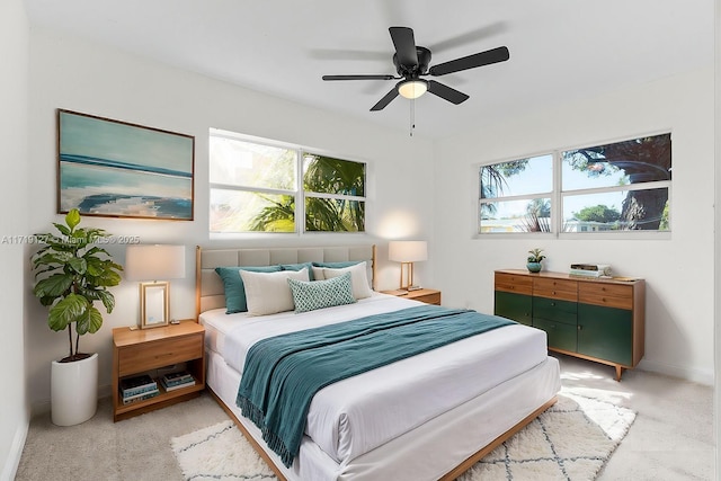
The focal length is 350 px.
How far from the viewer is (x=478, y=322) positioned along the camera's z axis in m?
2.59

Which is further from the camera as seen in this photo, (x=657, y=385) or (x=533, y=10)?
(x=657, y=385)

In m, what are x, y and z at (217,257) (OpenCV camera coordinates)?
(-1.30, 0.15, 3.19)

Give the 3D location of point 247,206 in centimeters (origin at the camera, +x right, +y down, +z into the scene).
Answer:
(-119, -35, 366)

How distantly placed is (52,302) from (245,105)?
7.40ft

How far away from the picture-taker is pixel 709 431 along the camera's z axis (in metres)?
2.27

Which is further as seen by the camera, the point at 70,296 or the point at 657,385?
the point at 657,385

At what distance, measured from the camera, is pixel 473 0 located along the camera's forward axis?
7.01 feet

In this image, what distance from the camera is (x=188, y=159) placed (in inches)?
121

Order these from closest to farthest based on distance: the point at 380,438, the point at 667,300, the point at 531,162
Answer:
1. the point at 380,438
2. the point at 667,300
3. the point at 531,162

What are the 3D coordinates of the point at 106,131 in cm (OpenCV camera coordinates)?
(-196, -84, 269)

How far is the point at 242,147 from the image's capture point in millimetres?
3621

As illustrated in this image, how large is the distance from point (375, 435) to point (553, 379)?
169cm

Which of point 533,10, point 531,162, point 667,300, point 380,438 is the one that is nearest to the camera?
point 380,438

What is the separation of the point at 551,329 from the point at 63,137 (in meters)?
4.52

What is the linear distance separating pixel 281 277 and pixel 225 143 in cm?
153

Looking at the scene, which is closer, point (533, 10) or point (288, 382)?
point (288, 382)

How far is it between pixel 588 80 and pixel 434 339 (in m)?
2.84

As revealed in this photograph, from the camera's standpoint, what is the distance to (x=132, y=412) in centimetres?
244

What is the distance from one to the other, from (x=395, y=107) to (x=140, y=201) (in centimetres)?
271

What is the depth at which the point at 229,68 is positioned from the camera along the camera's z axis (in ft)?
9.86

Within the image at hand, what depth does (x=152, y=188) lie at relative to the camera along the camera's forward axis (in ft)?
9.50

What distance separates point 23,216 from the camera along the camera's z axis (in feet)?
7.29
